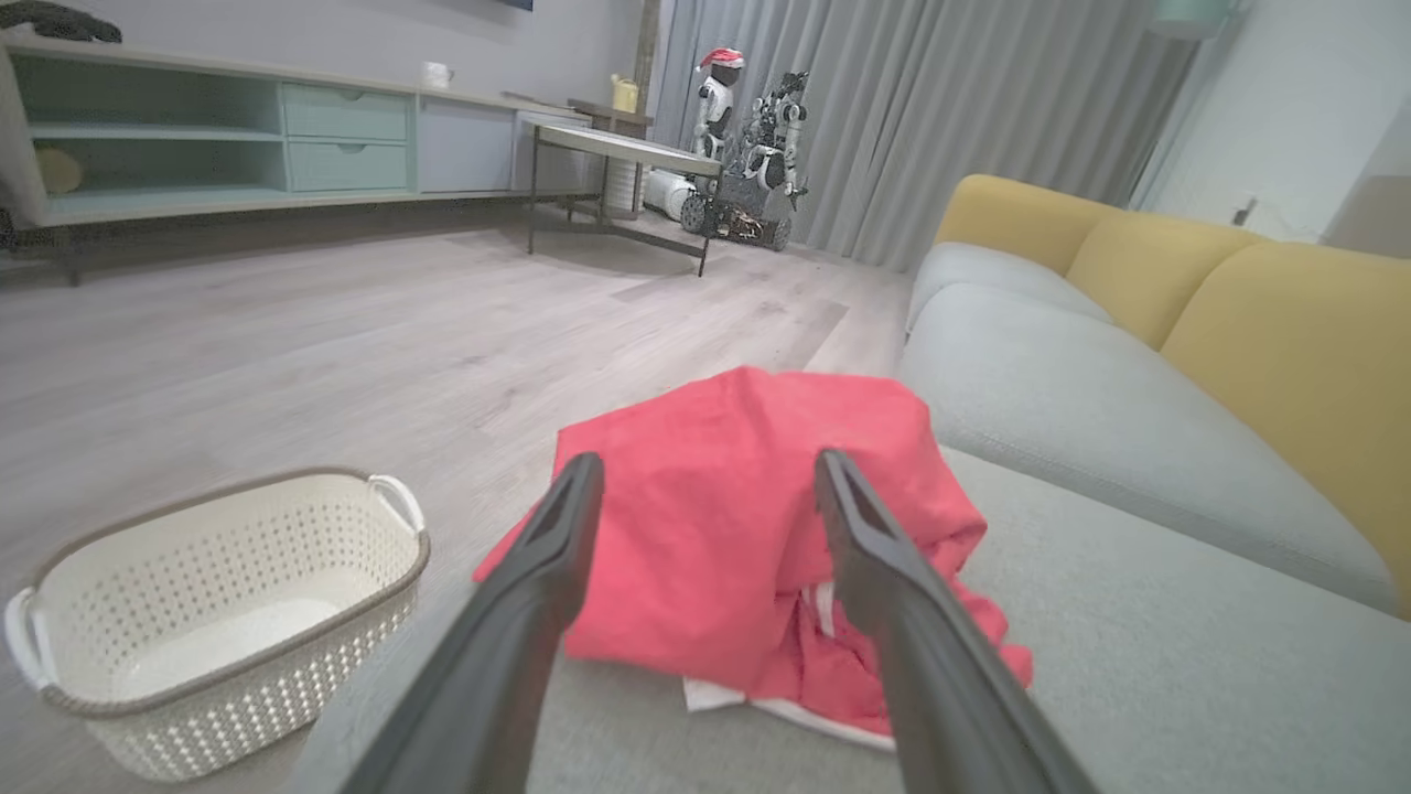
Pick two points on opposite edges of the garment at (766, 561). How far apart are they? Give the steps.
True span ~ 17.2 cm
Edge pixels: (705, 379), (818, 715)
Apparent span = sqrt((818 - 705)**2 + (715 - 379)**2) = 354 px
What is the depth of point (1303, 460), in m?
0.797
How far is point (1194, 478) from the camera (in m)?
0.612
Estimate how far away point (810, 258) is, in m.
3.259
